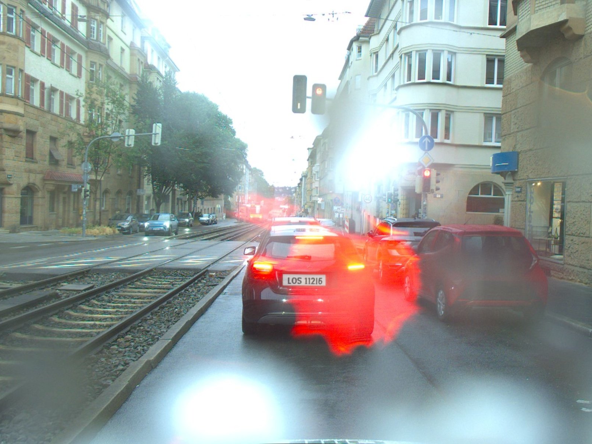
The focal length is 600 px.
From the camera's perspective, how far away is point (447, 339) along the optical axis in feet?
25.7

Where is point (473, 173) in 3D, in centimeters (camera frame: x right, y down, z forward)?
(1024, -268, 3430)

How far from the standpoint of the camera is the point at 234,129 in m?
78.8

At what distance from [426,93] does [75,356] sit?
30190mm

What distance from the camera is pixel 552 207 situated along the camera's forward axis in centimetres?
1720

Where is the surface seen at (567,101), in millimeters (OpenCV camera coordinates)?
(7519, -3192, 16421)

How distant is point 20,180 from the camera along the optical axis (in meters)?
36.2

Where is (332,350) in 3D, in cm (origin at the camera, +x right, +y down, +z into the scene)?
(45, 153, 747)

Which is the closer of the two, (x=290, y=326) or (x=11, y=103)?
(x=290, y=326)

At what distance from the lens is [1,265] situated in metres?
16.7

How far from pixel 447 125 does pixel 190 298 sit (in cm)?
3091

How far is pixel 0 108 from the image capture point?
3369cm

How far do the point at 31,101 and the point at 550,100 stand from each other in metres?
31.6

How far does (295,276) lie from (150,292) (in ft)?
20.6

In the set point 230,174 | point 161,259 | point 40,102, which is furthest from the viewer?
point 230,174

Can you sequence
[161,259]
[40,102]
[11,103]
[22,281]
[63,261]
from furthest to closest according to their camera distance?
[40,102], [11,103], [161,259], [63,261], [22,281]

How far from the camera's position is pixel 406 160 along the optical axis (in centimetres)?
3446

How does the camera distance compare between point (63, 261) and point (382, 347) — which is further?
point (63, 261)

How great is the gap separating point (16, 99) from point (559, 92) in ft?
97.7

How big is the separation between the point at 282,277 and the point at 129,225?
38.5 meters

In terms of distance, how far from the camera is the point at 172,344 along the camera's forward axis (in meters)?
6.99

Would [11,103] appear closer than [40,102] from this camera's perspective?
Yes

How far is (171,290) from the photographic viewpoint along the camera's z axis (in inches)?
524
